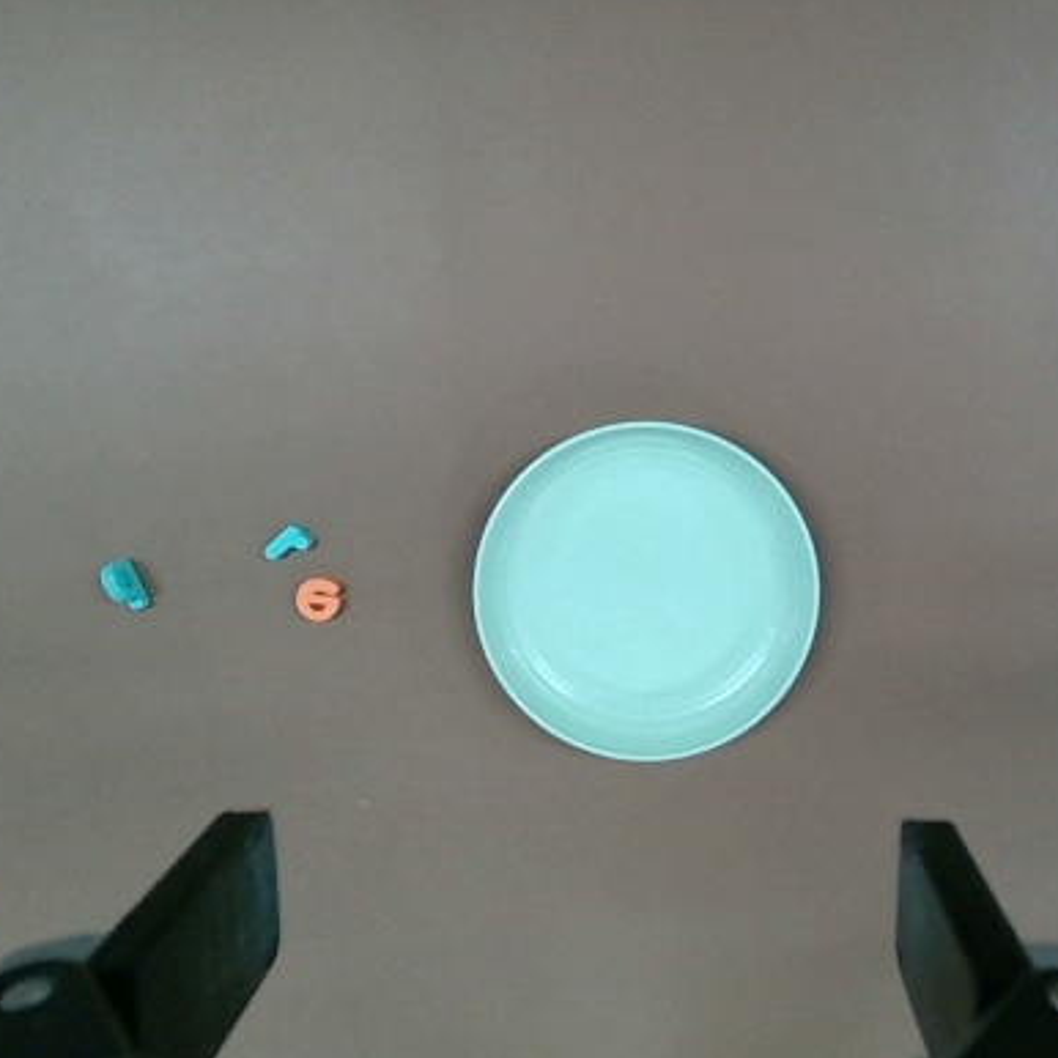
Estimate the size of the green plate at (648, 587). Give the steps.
Actual span ≈ 20.1 cm
Edges: (472, 592), (820, 592)
Span in pixels = 820 - 472 = 348 px
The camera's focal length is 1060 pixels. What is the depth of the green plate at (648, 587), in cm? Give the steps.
Depth = focal length × actual span / span in pixels = 1060 × 20.1 / 348 = 61.2 cm
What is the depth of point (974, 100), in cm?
60.3
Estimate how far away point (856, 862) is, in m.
0.649
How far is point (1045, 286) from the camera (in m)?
0.614
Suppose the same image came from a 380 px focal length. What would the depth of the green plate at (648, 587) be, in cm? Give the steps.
Depth = focal length × actual span / span in pixels = 380 × 20.1 / 348 = 21.9 cm
